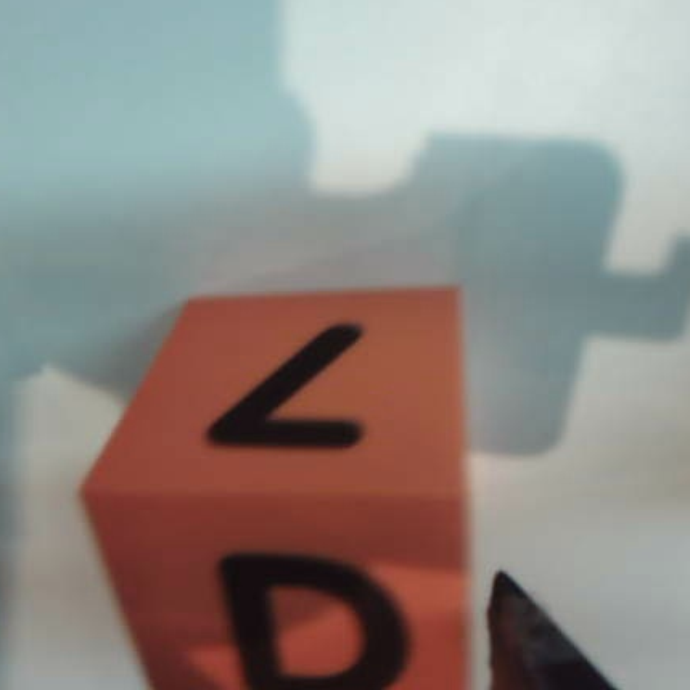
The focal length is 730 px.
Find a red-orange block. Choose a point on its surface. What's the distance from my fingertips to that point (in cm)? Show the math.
Where the fingertips would meet: pixel (233, 598), depth ≈ 9.5 cm
Red-orange block: pixel (275, 492), depth ≈ 9.1 cm
Ahead = object depth - fingertip depth = 9.1 - 9.5 = -0.4 cm
Right of the fingertips ≈ 0.6 cm
Down from the fingertips ≈ -1.5 cm
Straight-line distance = sqrt(ahead^2 + right^2 + down^2) = sqrt((-0.4)^2 + 0.6^2 + (-1.5)^2) = 1.7 cm
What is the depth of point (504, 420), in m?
0.142
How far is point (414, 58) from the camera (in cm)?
11.1
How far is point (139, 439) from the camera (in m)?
0.103
